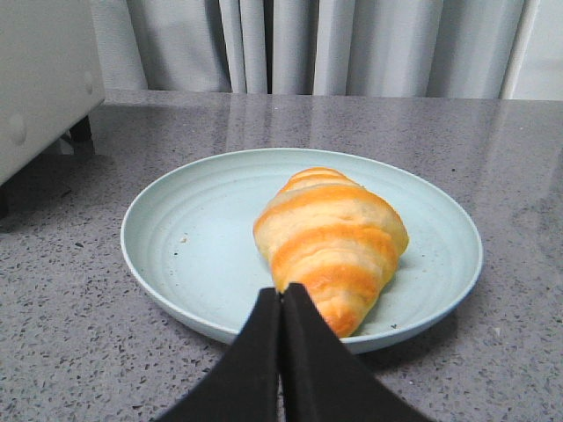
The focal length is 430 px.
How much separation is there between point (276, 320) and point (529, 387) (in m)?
0.155

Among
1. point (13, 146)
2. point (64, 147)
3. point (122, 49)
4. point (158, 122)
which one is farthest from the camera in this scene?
point (122, 49)

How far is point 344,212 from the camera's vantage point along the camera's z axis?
21.9 centimetres

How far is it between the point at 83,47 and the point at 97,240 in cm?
19.0

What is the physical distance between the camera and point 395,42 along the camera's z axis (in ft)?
1.912

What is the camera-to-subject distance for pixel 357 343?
17.4cm

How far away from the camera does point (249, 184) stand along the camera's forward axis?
1.088ft

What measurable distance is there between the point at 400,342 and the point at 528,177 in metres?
0.250

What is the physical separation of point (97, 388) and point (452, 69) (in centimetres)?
58.5

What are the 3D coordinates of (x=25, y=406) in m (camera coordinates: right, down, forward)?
(-0.103, 0.081, 0.172)

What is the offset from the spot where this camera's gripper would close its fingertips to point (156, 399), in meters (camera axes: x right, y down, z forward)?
(-0.053, 0.049, 0.061)

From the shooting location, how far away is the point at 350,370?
0.074m

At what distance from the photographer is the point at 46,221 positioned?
290 mm

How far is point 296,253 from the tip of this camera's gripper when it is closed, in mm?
93

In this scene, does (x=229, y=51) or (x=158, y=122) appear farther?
(x=229, y=51)

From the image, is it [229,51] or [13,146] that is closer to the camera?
[13,146]

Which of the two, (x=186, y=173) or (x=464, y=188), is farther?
(x=464, y=188)

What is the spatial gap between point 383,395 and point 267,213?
0.172 m

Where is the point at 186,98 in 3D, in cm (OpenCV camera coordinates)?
(-12.7, -13.3, 55.5)

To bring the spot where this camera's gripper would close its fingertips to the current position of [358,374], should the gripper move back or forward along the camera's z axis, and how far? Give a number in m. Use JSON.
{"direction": "back", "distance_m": 0.044}

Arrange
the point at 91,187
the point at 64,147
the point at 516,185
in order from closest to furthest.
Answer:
the point at 91,187 < the point at 516,185 < the point at 64,147

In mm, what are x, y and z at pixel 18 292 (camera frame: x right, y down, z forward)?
(-141, 48, 230)

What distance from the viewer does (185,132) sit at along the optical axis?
1.483 feet

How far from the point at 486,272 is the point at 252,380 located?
0.225m

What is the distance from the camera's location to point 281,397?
162 mm

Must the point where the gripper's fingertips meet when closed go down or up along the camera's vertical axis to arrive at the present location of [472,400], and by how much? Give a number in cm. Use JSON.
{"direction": "down", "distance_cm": 5.2}

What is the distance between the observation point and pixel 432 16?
555 millimetres
